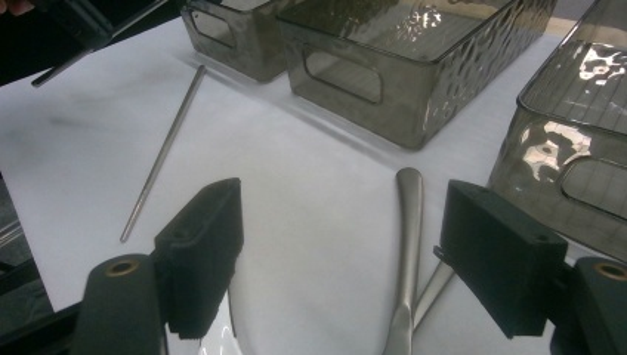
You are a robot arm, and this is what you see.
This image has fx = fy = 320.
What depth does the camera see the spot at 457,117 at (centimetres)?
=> 28 centimetres
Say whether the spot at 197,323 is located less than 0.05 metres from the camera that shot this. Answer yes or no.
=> no
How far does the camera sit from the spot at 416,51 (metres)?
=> 0.36 metres
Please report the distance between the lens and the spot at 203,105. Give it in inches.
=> 13 inches
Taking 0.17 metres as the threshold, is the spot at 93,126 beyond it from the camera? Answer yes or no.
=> yes
